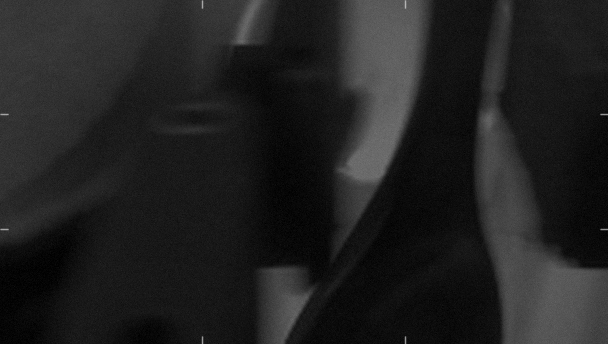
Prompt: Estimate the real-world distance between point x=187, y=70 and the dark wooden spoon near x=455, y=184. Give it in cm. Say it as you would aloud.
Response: Seventeen centimetres.

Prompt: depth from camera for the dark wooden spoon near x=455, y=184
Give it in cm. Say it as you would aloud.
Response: Ten centimetres.

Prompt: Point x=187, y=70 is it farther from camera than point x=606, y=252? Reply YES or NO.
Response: YES.

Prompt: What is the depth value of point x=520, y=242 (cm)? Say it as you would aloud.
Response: Twenty-one centimetres.

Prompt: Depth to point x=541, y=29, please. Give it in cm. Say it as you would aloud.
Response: Nine centimetres.

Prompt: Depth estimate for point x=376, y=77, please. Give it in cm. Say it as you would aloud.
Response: Twenty-one centimetres.

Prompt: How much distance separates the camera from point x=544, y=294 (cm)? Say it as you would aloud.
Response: Twenty-one centimetres.

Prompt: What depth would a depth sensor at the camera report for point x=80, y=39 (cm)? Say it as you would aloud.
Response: Twenty centimetres.

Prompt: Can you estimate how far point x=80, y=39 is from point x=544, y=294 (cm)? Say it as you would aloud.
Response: Fourteen centimetres.

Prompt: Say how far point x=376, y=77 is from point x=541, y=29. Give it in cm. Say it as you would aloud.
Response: Eleven centimetres.

